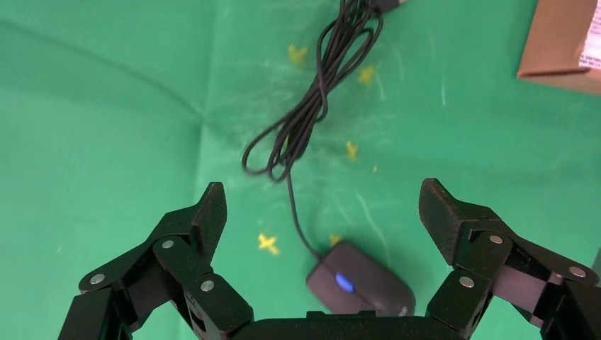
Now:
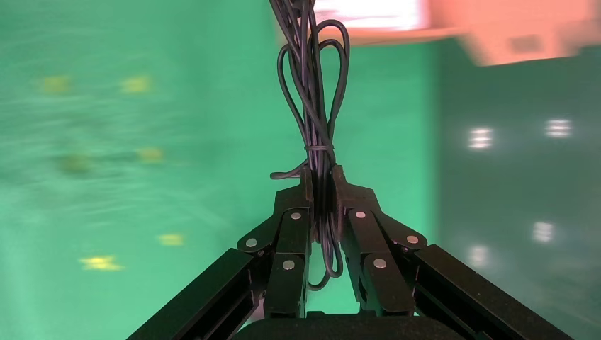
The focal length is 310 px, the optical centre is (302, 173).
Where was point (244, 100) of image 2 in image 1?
[477, 125]
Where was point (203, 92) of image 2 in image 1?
[445, 105]
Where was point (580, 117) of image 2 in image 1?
out of view
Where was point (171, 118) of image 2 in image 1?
[408, 124]
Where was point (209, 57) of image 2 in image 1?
[465, 69]
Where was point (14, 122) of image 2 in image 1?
[282, 89]
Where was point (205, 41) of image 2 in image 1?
[468, 52]
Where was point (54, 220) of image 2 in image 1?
[274, 194]
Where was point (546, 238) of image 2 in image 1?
out of view
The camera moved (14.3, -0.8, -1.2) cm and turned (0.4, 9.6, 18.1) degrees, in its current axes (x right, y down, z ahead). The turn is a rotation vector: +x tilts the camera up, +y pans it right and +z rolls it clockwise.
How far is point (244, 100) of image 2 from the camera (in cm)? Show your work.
Same point in image 1: (477, 125)
Lens distortion: small
Without the rotation = (477, 125) rotated by (-0.4, -9.6, -18.1) degrees = (394, 90)
Shift in x = 394 - 244 = 150 px
Pixels from centre = 394 - 302 = 92 px
Depth = (focal length × move right - pixels from centre × move ahead) / shift = (310 × 14.3 - 92 × (-1.2)) / 150 = (4433 - (-110.4)) / 150 = 4543.4 / 150 = 30.3 cm
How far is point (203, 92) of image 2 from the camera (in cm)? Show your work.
Same point in image 1: (445, 105)
Lens distortion: small
Without the rotation = (445, 105) rotated by (-0.4, -9.6, -18.1) degrees = (361, 80)
Shift in x = 361 - 203 = 158 px
Pixels from centre = 361 - 302 = 59 px
Depth = (focal length × move right - pixels from centre × move ahead) / shift = (310 × 14.3 - 59 × (-1.2)) / 158 = (4433 - (-70.8)) / 158 = 4503.8 / 158 = 28.5 cm
